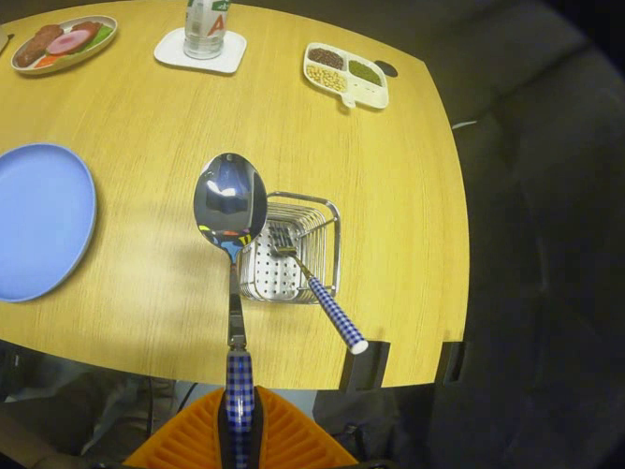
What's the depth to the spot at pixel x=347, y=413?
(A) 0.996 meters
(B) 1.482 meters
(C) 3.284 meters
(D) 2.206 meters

A

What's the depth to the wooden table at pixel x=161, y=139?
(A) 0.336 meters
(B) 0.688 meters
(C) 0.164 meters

A

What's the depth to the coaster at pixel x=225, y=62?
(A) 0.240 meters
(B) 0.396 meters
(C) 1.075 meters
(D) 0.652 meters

B

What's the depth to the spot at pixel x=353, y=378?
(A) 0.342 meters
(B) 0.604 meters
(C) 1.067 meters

A

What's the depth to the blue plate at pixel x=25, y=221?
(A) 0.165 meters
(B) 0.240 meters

B

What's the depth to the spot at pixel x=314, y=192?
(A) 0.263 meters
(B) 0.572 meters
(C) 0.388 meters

C

